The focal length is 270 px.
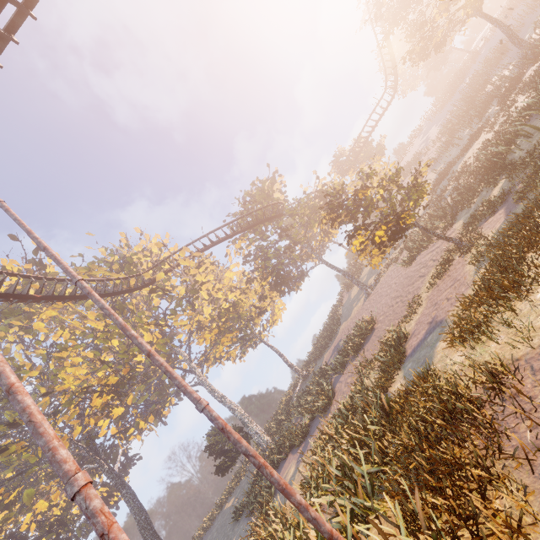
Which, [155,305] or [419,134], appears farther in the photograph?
[419,134]

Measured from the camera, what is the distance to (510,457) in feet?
12.1

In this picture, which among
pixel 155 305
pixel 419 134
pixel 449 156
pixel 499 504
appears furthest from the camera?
pixel 419 134

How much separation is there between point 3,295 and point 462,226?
27.2 m

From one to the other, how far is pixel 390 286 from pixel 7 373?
2394cm

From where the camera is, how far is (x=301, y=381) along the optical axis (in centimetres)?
3556

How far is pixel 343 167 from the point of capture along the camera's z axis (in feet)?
161

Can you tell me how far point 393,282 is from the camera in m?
22.8

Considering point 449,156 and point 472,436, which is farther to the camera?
point 449,156

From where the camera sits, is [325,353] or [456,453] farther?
[325,353]

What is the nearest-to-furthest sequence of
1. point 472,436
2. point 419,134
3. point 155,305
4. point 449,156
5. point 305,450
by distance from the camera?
point 472,436
point 305,450
point 449,156
point 155,305
point 419,134

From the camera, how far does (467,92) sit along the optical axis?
35.6 metres

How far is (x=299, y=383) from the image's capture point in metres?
36.1

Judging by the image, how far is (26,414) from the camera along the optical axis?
117 inches

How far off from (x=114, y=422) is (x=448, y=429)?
30440mm

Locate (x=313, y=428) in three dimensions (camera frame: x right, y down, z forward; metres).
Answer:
(3.02, 11.00, 18.78)

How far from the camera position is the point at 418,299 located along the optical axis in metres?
16.0

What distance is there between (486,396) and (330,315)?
129ft

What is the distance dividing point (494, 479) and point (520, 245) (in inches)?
242

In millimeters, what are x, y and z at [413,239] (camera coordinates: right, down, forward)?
(12497, -2691, 23594)

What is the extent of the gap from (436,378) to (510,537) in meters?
3.72

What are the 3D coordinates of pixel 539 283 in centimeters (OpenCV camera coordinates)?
(580, 28, 580)

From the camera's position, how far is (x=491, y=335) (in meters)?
5.67
